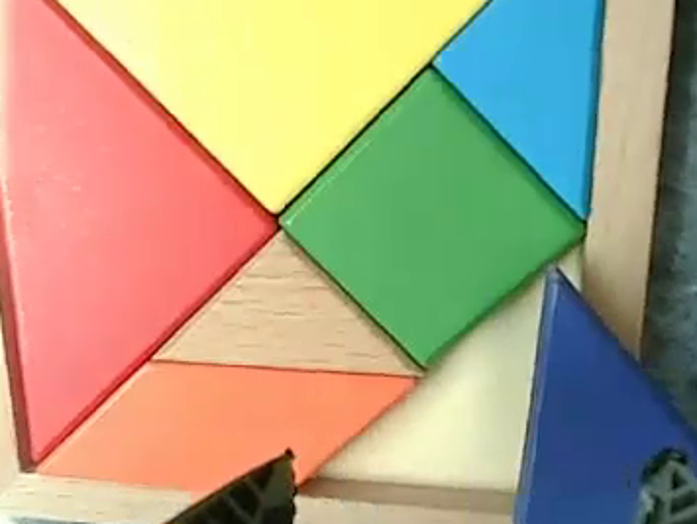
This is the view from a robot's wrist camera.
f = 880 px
The real-world distance between the tray at pixel (652, 157) and pixel (146, 89) is approximately 79 mm.
From the lens, the plain wood triangle at pixel (285, 311) is about 150 mm away.
A string stretched from the red triangle at pixel (95, 216) to the plain wood triangle at pixel (285, 311) would measure 36 mm.
From where the picture was taken, the red triangle at pixel (95, 216) is about 150 mm away.
From where the picture was taken, the dark blue triangle at pixel (593, 432) is about 133 mm away.
From where the picture was taken, pixel (550, 417) is about 133 mm away.
The segment joining the dark blue triangle at pixel (593, 432) and pixel (108, 407) has a length of 85 mm.
